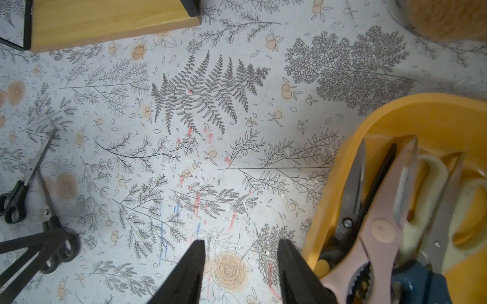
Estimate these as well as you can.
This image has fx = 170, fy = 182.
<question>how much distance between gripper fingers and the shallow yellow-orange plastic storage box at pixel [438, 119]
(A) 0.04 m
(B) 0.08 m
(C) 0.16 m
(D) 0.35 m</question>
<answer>(C)</answer>
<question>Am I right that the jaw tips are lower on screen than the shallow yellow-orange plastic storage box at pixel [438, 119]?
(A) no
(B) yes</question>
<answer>(B)</answer>
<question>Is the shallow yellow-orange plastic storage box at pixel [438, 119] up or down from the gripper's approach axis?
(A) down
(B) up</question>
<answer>(B)</answer>
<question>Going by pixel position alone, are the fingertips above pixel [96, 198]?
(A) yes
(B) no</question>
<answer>(B)</answer>
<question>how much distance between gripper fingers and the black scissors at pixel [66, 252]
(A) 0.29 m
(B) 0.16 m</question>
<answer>(A)</answer>
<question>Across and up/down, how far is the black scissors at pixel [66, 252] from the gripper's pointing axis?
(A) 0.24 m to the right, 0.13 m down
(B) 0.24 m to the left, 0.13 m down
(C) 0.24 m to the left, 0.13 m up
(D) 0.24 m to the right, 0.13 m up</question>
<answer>(B)</answer>
